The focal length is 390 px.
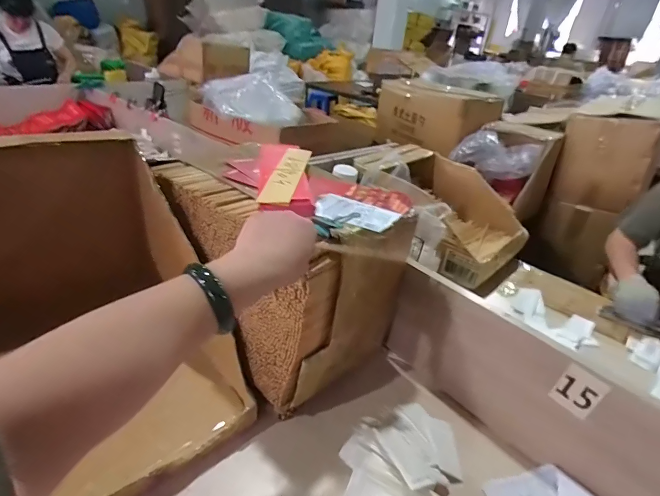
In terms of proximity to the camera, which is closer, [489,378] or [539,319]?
[489,378]

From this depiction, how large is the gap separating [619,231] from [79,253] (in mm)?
1408

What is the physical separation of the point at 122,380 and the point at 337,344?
0.372 m

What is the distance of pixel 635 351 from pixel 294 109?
106.7 centimetres

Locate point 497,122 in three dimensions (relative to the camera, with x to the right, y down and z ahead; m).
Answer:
(0.623, -0.466, 1.455)

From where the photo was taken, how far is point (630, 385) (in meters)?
0.731

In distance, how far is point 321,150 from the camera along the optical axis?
114.2 cm

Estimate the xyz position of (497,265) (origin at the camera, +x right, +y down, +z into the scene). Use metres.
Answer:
(0.416, 0.044, 0.964)

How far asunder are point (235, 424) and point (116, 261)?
0.697 meters

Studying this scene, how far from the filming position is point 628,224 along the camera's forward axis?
1083 mm

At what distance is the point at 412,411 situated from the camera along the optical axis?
0.634m

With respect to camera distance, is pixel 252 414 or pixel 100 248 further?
pixel 100 248

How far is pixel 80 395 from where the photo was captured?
9.52 inches

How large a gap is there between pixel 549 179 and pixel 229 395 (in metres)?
1.404

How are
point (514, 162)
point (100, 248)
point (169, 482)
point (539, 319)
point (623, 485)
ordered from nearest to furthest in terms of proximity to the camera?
point (169, 482) < point (623, 485) < point (539, 319) < point (100, 248) < point (514, 162)

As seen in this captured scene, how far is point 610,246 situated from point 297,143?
909 millimetres

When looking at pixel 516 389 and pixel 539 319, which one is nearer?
pixel 516 389

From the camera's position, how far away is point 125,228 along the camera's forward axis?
1.008 meters

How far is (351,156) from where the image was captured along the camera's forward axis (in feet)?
3.781

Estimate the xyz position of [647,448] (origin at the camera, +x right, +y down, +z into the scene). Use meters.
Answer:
(0.446, 0.281, 0.542)

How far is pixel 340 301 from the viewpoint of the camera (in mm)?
549

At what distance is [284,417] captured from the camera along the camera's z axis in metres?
0.608

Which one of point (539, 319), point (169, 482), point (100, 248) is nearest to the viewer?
point (169, 482)
